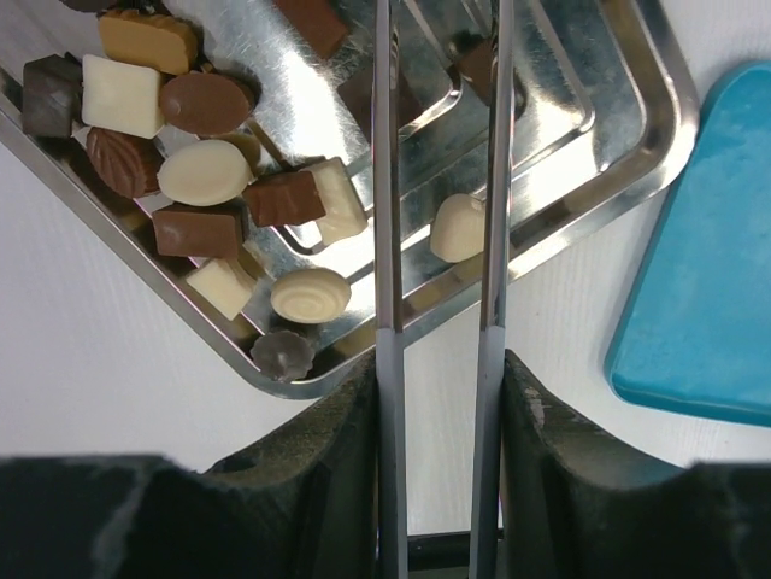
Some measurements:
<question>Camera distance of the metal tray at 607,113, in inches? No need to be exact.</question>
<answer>Around 9 in.</answer>
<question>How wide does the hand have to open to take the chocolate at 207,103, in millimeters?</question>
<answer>Somewhere near 24 mm.</answer>
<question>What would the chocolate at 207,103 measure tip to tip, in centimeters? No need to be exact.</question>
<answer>It's about 4 cm long.</answer>
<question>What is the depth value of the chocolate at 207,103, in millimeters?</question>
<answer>I'd estimate 210 mm.</answer>
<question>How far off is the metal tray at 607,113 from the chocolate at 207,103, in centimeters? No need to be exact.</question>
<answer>About 17 cm.</answer>
